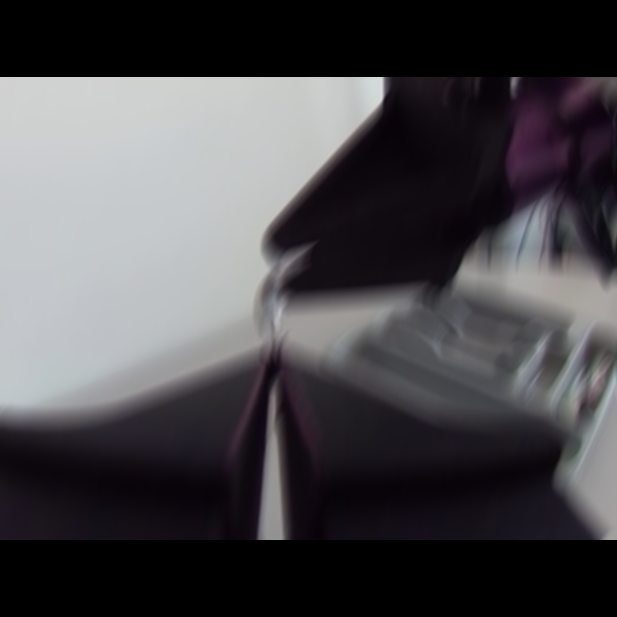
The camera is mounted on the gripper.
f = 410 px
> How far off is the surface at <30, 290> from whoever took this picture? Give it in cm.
About 52.5 cm
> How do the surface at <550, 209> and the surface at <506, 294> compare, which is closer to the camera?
The surface at <506, 294>
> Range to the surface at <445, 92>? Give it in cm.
About 13.2 cm
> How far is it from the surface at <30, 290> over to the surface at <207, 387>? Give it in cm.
About 60.9 cm
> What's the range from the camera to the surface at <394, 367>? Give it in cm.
About 56.1 cm
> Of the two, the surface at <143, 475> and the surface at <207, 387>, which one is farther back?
The surface at <207, 387>
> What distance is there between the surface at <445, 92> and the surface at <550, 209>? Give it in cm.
About 132.4 cm
